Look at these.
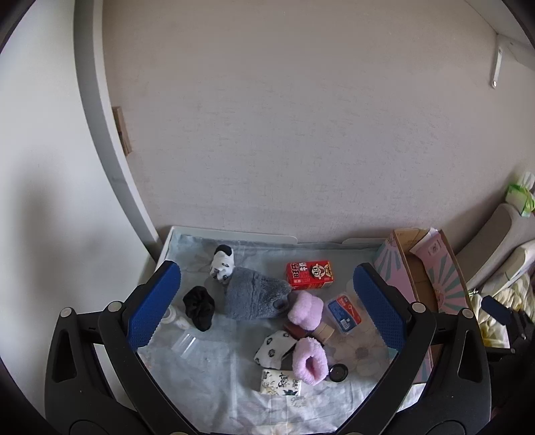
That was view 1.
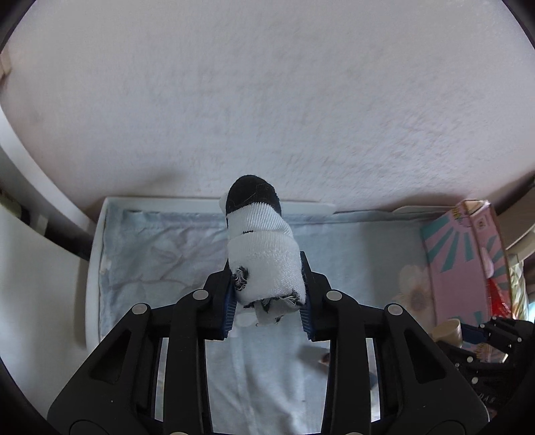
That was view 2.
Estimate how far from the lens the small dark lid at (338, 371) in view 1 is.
approx. 26.0 centimetres
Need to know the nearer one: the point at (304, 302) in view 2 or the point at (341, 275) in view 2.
the point at (304, 302) in view 2
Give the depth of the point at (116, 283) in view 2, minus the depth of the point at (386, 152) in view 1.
-7.0 centimetres
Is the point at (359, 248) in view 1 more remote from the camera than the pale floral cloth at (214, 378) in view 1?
yes
